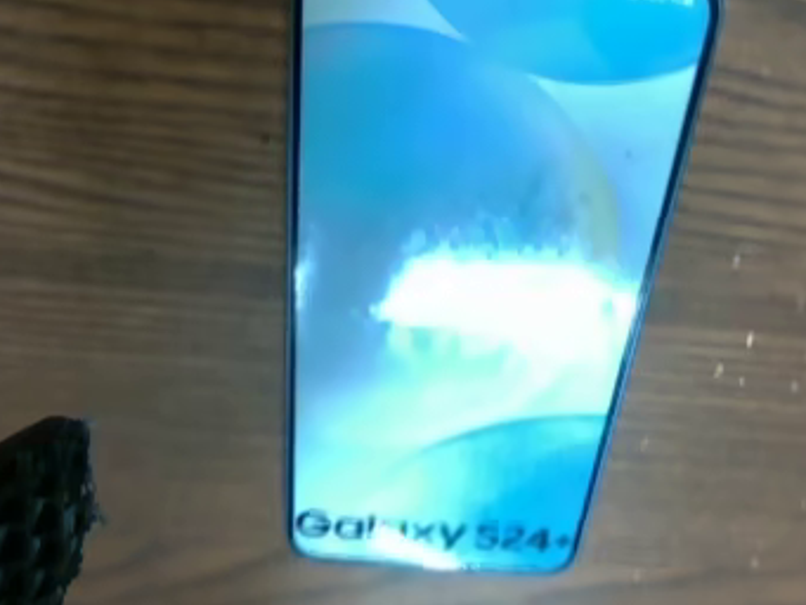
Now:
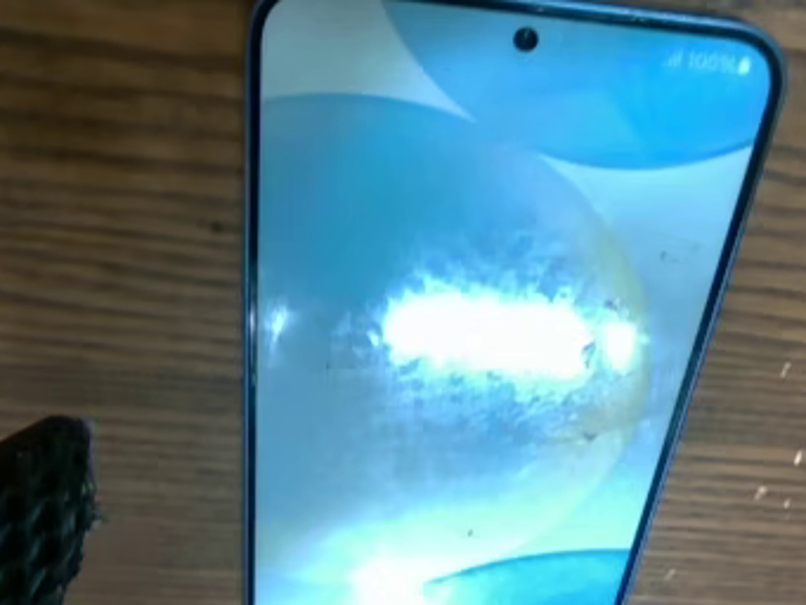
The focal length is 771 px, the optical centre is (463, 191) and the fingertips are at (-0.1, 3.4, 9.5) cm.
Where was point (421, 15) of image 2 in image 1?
out of view
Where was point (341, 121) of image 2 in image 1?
[367, 47]
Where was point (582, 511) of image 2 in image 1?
[564, 384]
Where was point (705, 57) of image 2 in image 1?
out of view
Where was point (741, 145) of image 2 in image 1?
[687, 63]
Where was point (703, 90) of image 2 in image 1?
[655, 19]
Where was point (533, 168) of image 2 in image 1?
[520, 84]
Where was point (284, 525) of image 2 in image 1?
[319, 401]
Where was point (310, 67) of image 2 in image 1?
[341, 1]
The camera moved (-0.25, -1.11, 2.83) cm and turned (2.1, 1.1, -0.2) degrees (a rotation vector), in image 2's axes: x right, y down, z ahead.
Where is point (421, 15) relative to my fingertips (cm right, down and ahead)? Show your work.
Match in image 1: out of view, so can't triangulate
Estimated depth ≈ 10.4 cm
Right of the camera = (x - centre x) × depth / focal length = (421 - 463) × 10.4 / 771 = -0.6 cm
Down from the camera = (y - centre y) × depth / focal length = (15 - 191) × 10.4 / 771 = -2.4 cm
From the fingertips = (right, down, depth) - fingertips = (-0.6, -2.4, 10.4) - (-0.1, 3.4, 9.5) = (-0.5, -5.8, 0.9) cm
Between the fingers? no
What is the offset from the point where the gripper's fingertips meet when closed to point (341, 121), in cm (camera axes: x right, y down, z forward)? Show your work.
Match in image 1: (367, 47)
Lens distortion: small
Corrected for the turn = (367, 47) rotated by (-2.1, -1.1, 0.2) degrees = (353, 75)
Parallax in y = 75 - 121 = -46 px
Pixels from centre = 75 - 191 = -116 px
Depth = (focal length × move down - pixels from centre × move ahead) / parallax = (771 × (-1.11) - (-116) × 2.83) / (-46) = (-855.81 - (-328.28)) / (-46) = -527.53 / (-46) = 11.5 cm
Right of the camera = (x - centre x) × depth / focal length = (341 - 463) × 11.5 / 771 = -1.8 cm
Down from the camera = (y - centre y) × depth / focal length = (121 - 191) × 11.5 / 771 = -1.0 cm
From the fingertips = (right, down, depth) - fingertips = (-1.8, -1.0, 11.5) - (-0.1, 3.4, 9.5) = (-1.7, -4.4, 2.0) cm
Between the fingers? no
